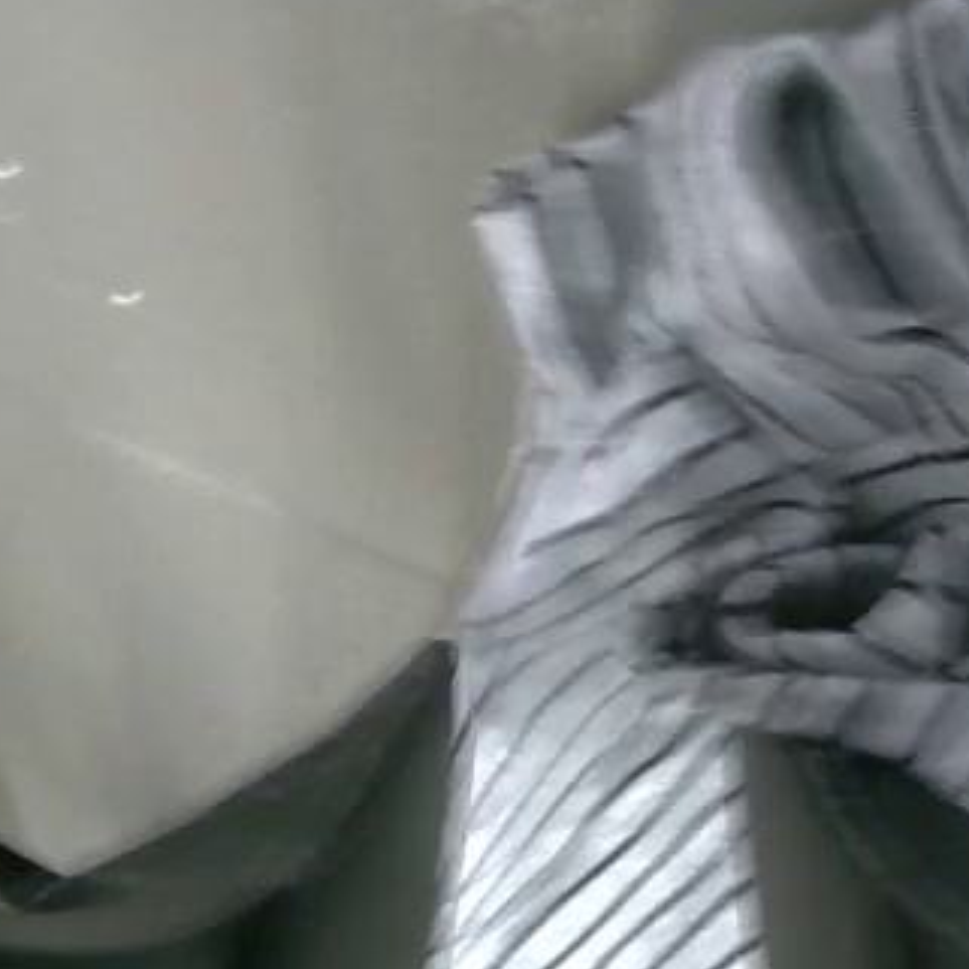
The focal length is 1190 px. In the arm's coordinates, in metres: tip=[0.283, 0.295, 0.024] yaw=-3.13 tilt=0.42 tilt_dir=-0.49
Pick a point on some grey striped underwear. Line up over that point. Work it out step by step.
Grey striped underwear: pixel (913, 463)
Where the gripper would land: (598, 662)
Gap right in the picture ~ 0.034 m
Gap up in the picture ~ 0.049 m
Picture right, in the arm's axes = (cos(yaw), sin(yaw)) = (cos(-3.13), sin(-3.13)) = (-1.000, -0.012)
Picture up, in the arm's axes = (-sin(yaw), cos(yaw)) = (0.012, -1.000)
Move = gap right * picture right + gap up * picture up = 0.034 * (-1.000, -0.012) + 0.049 * (0.012, -1.000) = (-0.033, -0.049) m
Goal = tip + move = (0.283, 0.295) + (-0.033, -0.049) = (0.250, 0.246) m
Distance to move = sqrt((-0.033)**2 + (-0.049)**2) = 0.059 m
Already lined up (within 0.02 m)? 0.059 >= 0.02, so no
